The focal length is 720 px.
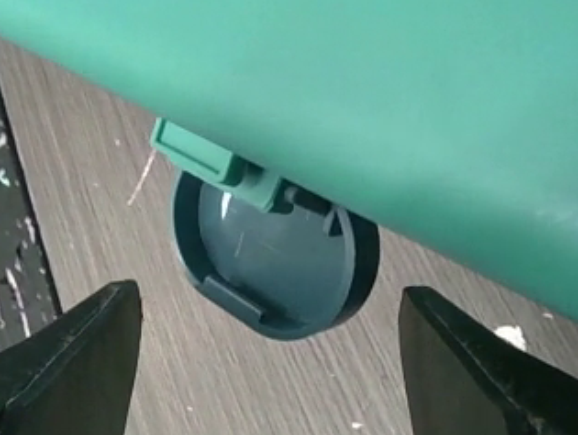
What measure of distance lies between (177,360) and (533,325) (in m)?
0.15

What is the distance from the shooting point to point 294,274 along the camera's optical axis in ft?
0.45

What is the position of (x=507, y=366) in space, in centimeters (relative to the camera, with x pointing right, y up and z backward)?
(3.0, -2.0, -9.8)

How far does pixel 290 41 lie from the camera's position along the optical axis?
0.302 feet

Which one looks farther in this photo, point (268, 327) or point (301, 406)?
point (301, 406)

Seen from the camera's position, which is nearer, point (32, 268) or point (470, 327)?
point (470, 327)

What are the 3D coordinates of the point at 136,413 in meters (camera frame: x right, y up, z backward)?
(-0.065, -0.084, -0.309)

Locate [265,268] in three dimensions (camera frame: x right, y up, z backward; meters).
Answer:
(-0.005, -0.010, -0.140)

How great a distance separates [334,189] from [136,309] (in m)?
0.07

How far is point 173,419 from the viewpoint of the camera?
29.6cm

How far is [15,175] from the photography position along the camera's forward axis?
1.234ft

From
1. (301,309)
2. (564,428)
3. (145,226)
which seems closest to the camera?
(564,428)

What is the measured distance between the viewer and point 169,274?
304 millimetres

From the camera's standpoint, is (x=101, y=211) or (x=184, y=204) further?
(x=101, y=211)

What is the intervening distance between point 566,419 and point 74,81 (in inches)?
12.57

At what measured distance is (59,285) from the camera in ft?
1.14

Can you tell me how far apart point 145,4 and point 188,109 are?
16 millimetres

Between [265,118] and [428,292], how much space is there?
5.8cm

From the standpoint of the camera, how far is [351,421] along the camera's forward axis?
24.8 cm

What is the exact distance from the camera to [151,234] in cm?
31.2

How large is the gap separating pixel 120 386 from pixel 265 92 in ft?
0.21

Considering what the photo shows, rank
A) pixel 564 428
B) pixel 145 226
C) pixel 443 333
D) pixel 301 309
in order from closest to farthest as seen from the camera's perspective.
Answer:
pixel 564 428 → pixel 443 333 → pixel 301 309 → pixel 145 226

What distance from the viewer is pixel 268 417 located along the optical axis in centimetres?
26.8
